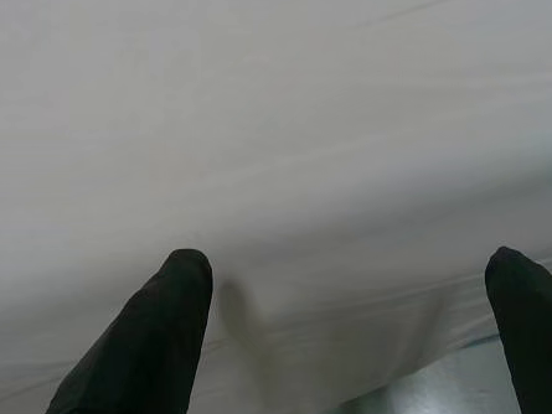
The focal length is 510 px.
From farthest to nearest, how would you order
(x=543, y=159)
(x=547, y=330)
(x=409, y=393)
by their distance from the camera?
(x=409, y=393), (x=543, y=159), (x=547, y=330)

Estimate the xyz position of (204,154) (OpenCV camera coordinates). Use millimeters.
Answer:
(-22, -16, 154)

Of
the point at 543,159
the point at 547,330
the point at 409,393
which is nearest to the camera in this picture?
the point at 547,330

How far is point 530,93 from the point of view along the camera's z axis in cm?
14.4

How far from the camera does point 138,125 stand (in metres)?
0.16

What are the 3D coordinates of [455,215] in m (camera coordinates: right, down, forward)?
(0.055, 0.003, 0.150)

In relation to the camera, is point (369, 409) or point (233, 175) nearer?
point (233, 175)

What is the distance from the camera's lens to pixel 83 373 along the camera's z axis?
7.0 cm

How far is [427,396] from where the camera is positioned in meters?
0.51

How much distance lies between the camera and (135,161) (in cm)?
15.6

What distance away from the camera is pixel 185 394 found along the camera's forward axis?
0.09m

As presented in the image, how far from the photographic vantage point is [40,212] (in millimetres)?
156

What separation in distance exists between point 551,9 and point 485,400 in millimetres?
452

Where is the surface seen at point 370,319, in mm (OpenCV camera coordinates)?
(36, 43, 191)

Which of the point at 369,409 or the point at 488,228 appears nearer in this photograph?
the point at 488,228

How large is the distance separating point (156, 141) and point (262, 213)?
41 mm

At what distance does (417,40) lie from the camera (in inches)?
6.15

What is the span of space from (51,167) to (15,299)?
0.04 m

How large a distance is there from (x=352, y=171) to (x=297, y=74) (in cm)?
3.7

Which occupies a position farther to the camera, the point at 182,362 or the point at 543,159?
the point at 543,159

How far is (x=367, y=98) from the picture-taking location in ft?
0.50

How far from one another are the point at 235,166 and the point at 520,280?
0.291 feet
